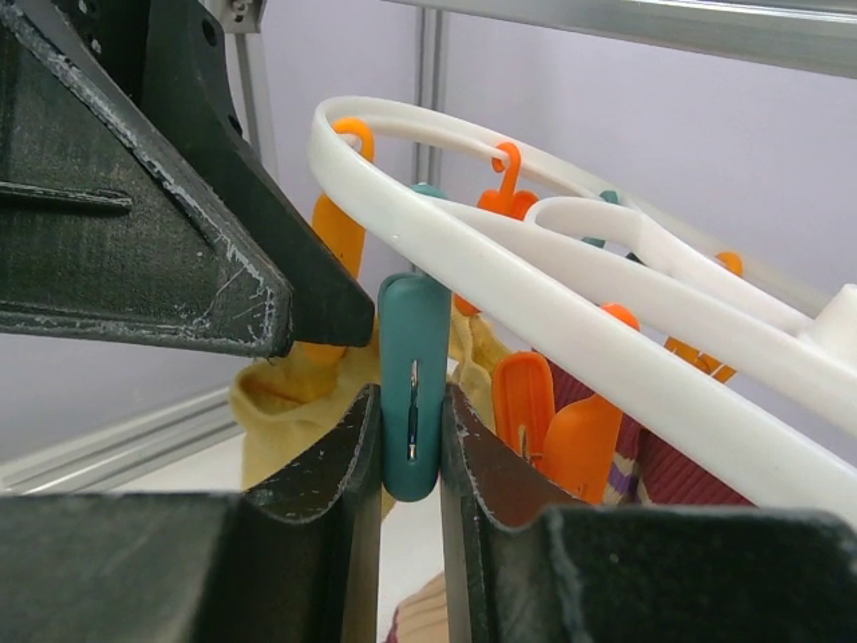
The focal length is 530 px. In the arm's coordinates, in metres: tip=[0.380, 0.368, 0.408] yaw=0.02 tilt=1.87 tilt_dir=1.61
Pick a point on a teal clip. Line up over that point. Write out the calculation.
Teal clip: at (413, 315)
Where the gripper would land: (415, 397)
Offset right in the picture ≈ -0.003 m
Offset up in the picture ≈ -0.017 m, after correcting for the viewing angle (in raw pixels, the point is above the landing spot)
Picture right, in the arm's axes = (cos(yaw), sin(yaw)) = (cos(0.02), sin(0.02)) = (1.000, 0.020)
Picture up, in the arm's axes = (-sin(yaw), cos(yaw)) = (-0.020, 1.000)
Move = offset right * picture right + offset up * picture up = -0.003 * (1.000, 0.020) + (-0.017) * (-0.020, 1.000) = (-0.003, -0.017) m
New position = tip + move = (0.380, 0.368) + (-0.003, -0.017) = (0.377, 0.351) m
Distance to move = sqrt((-0.003)^2 + (-0.017)^2) = 0.017 m
Lined up before moving (within 0.02 m)? 0.017 < 0.02, so yes
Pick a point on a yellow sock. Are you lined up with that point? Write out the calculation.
Yellow sock: at (288, 395)
Where the gripper would land: (415, 397)
Offset right in the picture ≈ -0.037 m
Offset up in the picture ≈ 0.006 m
Picture right, in the arm's axes = (cos(yaw), sin(yaw)) = (cos(0.02), sin(0.02)) = (1.000, 0.020)
Picture up, in the arm's axes = (-sin(yaw), cos(yaw)) = (-0.020, 1.000)
Move = offset right * picture right + offset up * picture up = -0.037 * (1.000, 0.020) + 0.006 * (-0.020, 1.000) = (-0.037, 0.005) m
New position = tip + move = (0.380, 0.368) + (-0.037, 0.005) = (0.343, 0.373) m
Distance to move = sqrt((-0.037)^2 + 0.005^2) = 0.037 m
Lined up (within 0.02 m)? 0.037 >= 0.02, so no
